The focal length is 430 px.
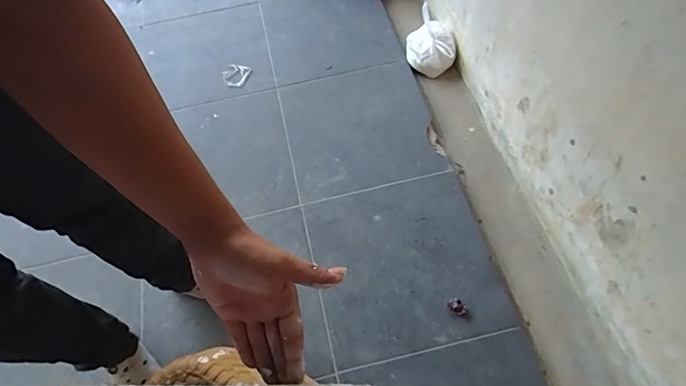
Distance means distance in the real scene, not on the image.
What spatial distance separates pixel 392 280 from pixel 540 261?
0.332m

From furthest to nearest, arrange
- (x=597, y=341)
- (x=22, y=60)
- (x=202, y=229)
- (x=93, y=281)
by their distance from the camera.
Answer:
(x=93, y=281), (x=597, y=341), (x=202, y=229), (x=22, y=60)

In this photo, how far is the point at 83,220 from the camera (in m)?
0.646

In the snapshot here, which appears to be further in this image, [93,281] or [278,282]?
[93,281]

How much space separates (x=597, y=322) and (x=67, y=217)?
3.180 feet

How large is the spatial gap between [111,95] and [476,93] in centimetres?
100.1

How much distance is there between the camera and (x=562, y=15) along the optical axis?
77.9cm

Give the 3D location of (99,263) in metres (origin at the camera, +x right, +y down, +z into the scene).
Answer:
(-0.558, 0.161, 0.982)

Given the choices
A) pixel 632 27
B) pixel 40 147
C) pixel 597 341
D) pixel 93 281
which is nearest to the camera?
pixel 40 147

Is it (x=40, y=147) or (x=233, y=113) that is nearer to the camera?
(x=40, y=147)

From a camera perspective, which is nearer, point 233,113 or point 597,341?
point 597,341

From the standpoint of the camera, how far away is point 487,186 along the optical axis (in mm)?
1061

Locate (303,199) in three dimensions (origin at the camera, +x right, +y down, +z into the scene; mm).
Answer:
(-98, 15, 1057)

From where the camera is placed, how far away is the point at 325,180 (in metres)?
1.081

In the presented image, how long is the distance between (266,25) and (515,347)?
44.11 inches

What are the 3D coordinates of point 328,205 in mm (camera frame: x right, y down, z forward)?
(-34, 31, 1048)

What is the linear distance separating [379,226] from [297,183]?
0.229 metres

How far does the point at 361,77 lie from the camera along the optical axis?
121.8 centimetres

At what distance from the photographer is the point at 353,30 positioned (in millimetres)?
1302

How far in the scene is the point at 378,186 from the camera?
1062 mm

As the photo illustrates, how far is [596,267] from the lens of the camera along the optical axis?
84.2 cm

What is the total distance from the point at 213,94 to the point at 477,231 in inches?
31.97

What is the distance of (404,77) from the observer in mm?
1199
